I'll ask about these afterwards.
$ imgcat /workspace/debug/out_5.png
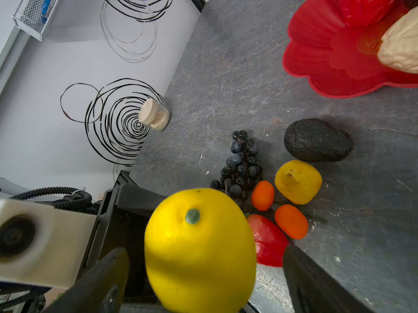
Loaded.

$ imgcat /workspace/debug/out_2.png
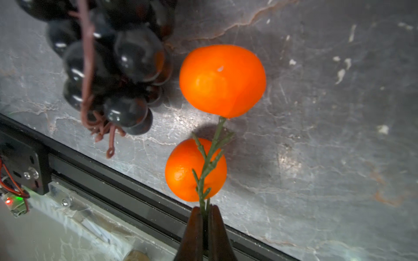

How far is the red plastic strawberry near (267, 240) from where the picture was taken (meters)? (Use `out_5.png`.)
~0.232 metres
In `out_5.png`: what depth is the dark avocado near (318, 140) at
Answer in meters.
~0.222 metres
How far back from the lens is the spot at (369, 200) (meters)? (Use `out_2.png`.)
~0.096 metres
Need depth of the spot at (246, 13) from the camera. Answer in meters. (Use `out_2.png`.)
~0.086 metres
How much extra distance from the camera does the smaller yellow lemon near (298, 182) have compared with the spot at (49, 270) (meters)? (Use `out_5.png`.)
~0.110 metres
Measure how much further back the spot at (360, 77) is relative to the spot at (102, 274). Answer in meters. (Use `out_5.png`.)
~0.188 metres
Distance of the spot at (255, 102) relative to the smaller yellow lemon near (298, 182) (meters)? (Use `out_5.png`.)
~0.204 metres
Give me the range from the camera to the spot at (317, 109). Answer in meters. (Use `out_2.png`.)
~0.090 metres
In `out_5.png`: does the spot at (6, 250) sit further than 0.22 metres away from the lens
nope
